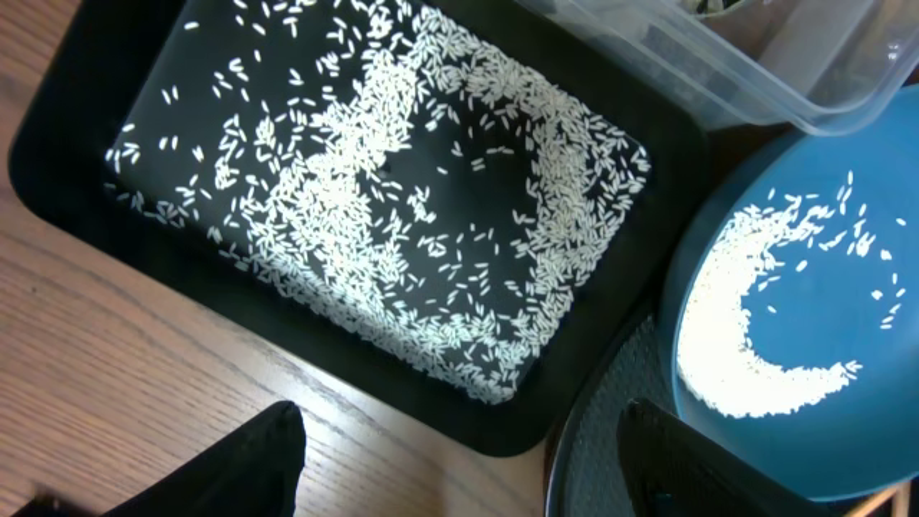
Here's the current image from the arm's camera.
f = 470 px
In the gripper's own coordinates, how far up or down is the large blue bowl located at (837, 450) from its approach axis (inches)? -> The gripper should go 5.7 in down.
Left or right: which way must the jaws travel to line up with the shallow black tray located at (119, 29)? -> Easy: left.
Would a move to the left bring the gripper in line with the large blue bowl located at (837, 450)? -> no
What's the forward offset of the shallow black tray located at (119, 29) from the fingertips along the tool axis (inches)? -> It's 6.5 in.
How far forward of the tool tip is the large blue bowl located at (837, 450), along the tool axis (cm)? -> Roughly 12.2 cm.
